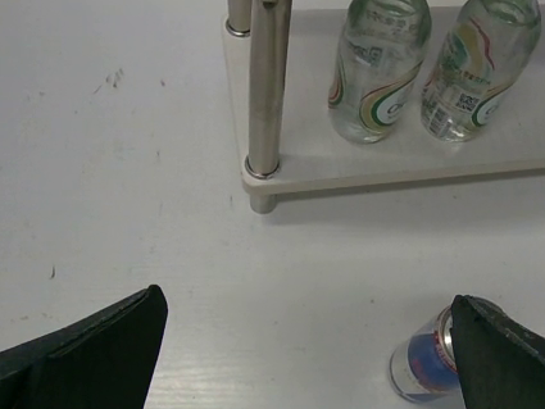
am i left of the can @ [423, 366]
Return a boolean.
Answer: true
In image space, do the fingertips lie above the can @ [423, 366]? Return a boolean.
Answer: true
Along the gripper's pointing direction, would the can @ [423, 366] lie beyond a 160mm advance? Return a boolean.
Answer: false
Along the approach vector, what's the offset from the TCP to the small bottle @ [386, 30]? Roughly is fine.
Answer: 249mm
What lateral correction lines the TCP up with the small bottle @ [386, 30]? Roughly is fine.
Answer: right 44mm
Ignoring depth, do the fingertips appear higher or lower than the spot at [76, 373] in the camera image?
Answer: higher
